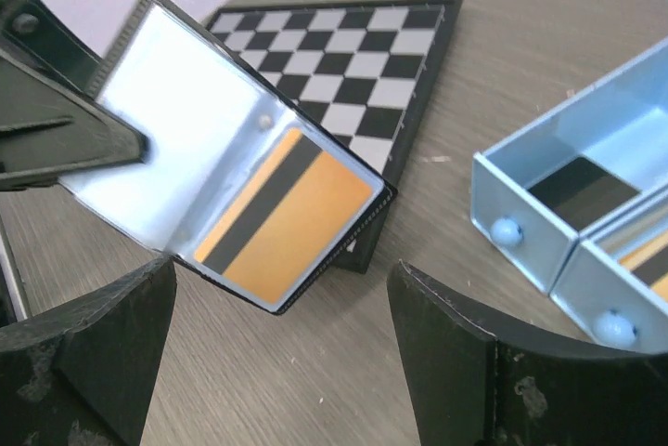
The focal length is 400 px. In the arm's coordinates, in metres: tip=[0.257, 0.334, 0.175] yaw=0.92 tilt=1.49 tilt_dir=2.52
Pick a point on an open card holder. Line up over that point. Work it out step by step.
Open card holder: at (173, 130)
Going straight down, the gripper lands at: (355, 374)
Error right in the picture ≈ -0.046 m
Error up in the picture ≈ 0.069 m
Picture right, in the arm's axes = (cos(yaw), sin(yaw)) = (cos(0.92), sin(0.92)) = (0.606, 0.796)
Picture up, in the arm's axes = (-sin(yaw), cos(yaw)) = (-0.796, 0.606)
Move = error right × picture right + error up × picture up = -0.046 × (0.606, 0.796) + 0.069 × (-0.796, 0.606) = (-0.083, 0.005) m
New position = tip + move = (0.257, 0.334) + (-0.083, 0.005) = (0.174, 0.339) m
Length of the move = √((-0.083)² + 0.005²) = 0.083 m
Lined up already (within 0.02 m)? 0.083 ≥ 0.02, so no
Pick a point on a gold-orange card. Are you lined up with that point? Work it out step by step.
Gold-orange card: at (292, 228)
Going straight down, the gripper lands at: (355, 374)
Error right in the picture ≈ -0.007 m
Error up in the picture ≈ 0.044 m
Picture right, in the arm's axes = (cos(yaw), sin(yaw)) = (cos(0.92), sin(0.92)) = (0.606, 0.796)
Picture up, in the arm's axes = (-sin(yaw), cos(yaw)) = (-0.796, 0.606)
Move = error right × picture right + error up × picture up = -0.007 × (0.606, 0.796) + 0.044 × (-0.796, 0.606) = (-0.039, 0.021) m
New position = tip + move = (0.257, 0.334) + (-0.039, 0.021) = (0.218, 0.355) m
Length of the move = √((-0.039)² + 0.021²) = 0.044 m
Lined up (within 0.02 m)? 0.044 ≥ 0.02, so no
